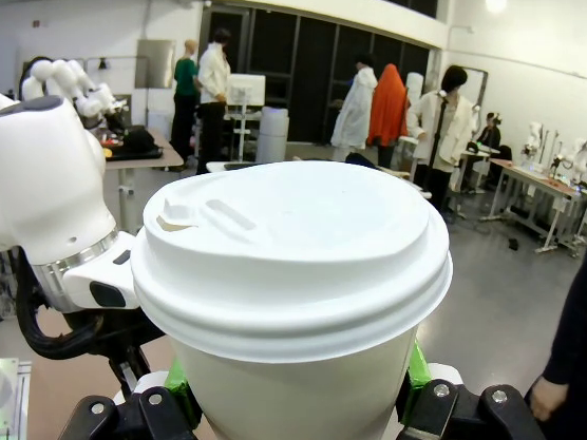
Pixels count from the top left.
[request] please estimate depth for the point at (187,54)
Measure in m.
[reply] roughly 4.60 metres
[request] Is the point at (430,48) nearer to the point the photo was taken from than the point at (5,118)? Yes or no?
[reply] no
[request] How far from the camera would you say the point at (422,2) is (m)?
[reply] roughly 7.01 metres
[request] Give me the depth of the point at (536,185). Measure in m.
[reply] roughly 3.90 metres
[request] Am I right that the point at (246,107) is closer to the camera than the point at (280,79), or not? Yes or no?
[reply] yes
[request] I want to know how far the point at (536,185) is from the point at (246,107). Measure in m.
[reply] roughly 3.98 metres
